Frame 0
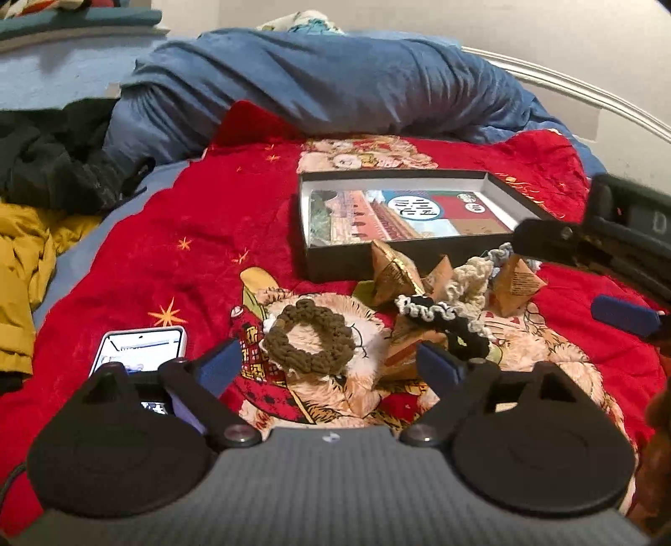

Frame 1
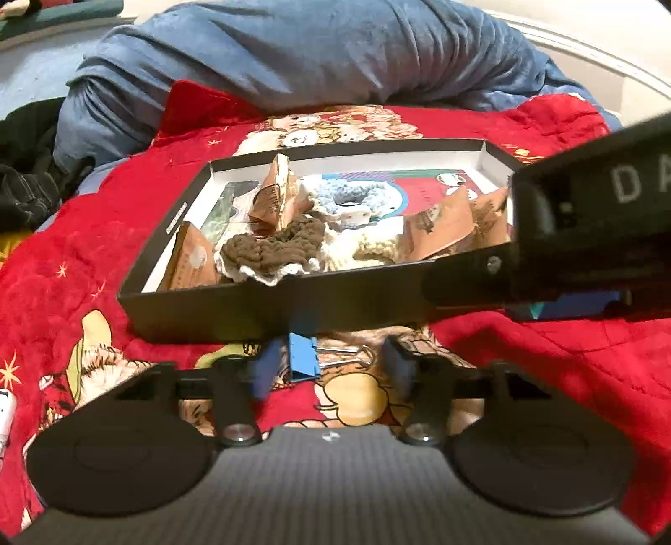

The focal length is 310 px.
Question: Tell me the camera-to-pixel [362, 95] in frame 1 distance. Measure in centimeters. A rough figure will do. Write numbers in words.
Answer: Sixty centimetres

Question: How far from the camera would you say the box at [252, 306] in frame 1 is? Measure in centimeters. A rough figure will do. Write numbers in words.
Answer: Fifteen centimetres

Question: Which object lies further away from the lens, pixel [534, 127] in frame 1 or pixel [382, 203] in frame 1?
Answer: Pixel [534, 127] in frame 1

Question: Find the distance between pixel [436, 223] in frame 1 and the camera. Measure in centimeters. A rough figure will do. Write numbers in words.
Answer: Fifteen centimetres

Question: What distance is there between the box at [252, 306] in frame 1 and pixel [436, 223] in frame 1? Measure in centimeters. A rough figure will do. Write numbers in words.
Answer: Ten centimetres

